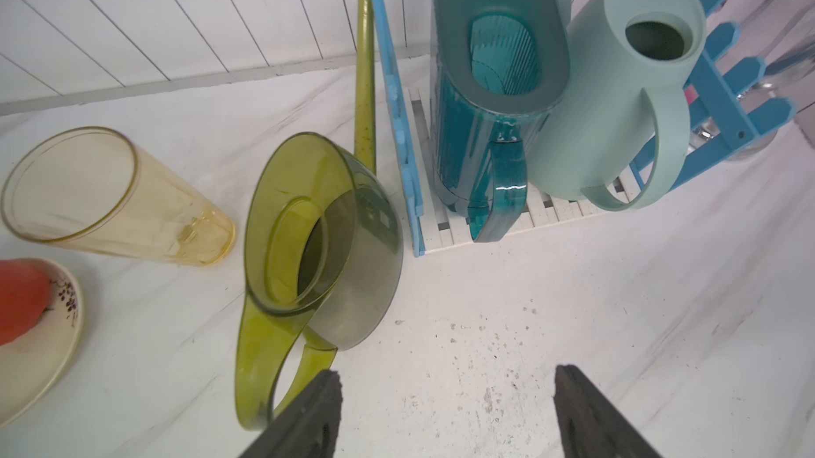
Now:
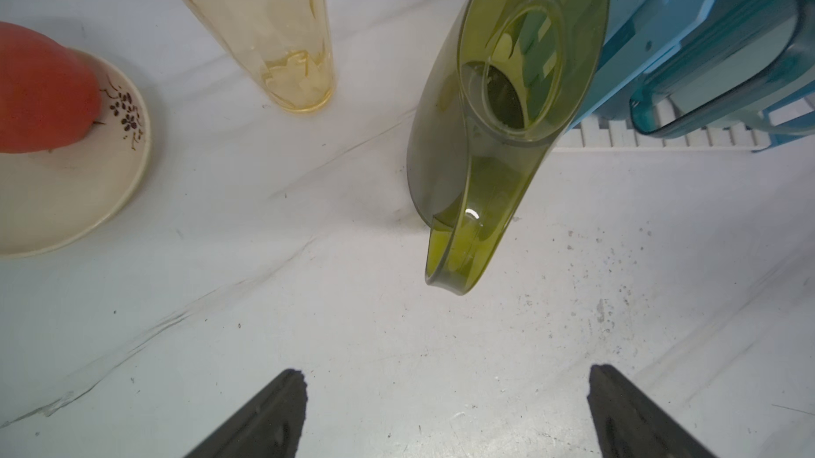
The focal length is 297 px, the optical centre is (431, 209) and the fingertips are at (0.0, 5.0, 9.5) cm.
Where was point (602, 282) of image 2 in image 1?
[488, 370]
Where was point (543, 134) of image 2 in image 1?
[310, 301]
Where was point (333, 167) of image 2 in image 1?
[234, 306]
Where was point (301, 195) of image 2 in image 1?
[206, 337]
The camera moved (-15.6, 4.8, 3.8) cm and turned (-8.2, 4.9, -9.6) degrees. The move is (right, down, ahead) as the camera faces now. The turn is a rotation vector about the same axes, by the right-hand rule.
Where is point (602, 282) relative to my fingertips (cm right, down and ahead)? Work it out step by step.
Same point in image 1: (488, 370)
Lens distortion: small
Corrected for the turn = (488, 370) rotated by (8.2, -4.9, 9.6) degrees = (437, 322)
Disparity in x = 437 - 602 = -165 px
Pixels from centre = 437 - 431 = 6 px
Depth = (focal length × move right - pixels from centre × move ahead) / disparity = (297 × (-15.6) - 6 × 3.8) / (-165) = (-4633.2 - 22.8) / (-165) = -4656 / (-165) = 28.2 cm
Right of the camera ≈ 16.2 cm
Down from the camera ≈ 6.5 cm
Offset = (right, down, depth) - fingertips = (16.2, 6.5, 28.2) - (0.0, 5.0, 9.5) = (16.2, 1.5, 18.7) cm
Between the fingers? no
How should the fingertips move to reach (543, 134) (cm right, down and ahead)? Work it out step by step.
Same point in image 1: (310, 301)
Lens distortion: small
Corrected for the turn = (310, 301) rotated by (8.2, -4.9, 9.6) degrees = (273, 236)
Disparity in x = 273 - 543 = -270 px
Pixels from centre = 273 - 431 = -158 px
Depth = (focal length × move right - pixels from centre × move ahead) / disparity = (297 × (-15.6) - (-158) × 3.8) / (-270) = (-4633.2 - (-600.4)) / (-270) = -4032.8 / (-270) = 14.9 cm
Right of the camera ≈ 5.6 cm
Down from the camera ≈ -3.5 cm
Offset = (right, down, depth) - fingertips = (5.6, -3.5, 14.9) - (0.0, 5.0, 9.5) = (5.6, -8.5, 5.4) cm
Between the fingers? no
